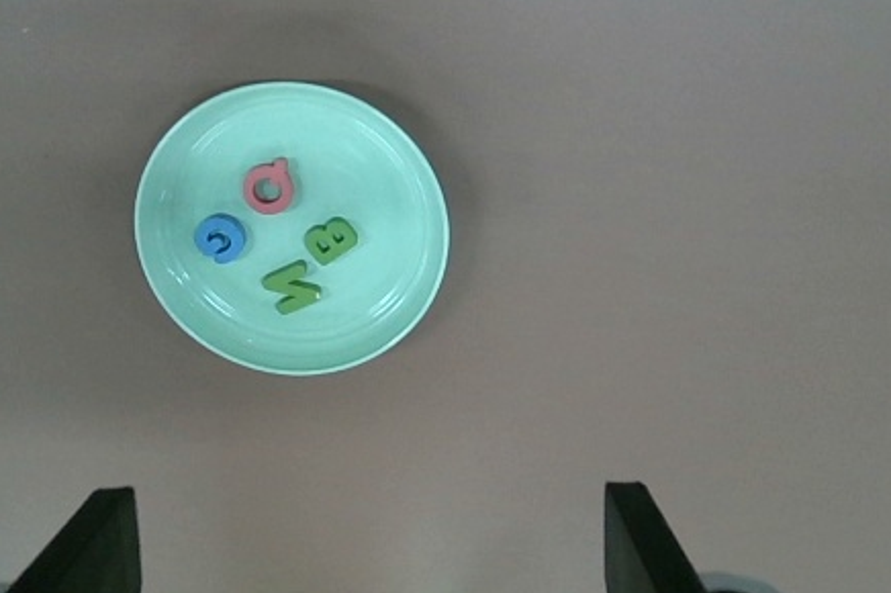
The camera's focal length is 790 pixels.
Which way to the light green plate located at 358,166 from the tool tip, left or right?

left

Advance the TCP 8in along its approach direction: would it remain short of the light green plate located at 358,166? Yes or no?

yes

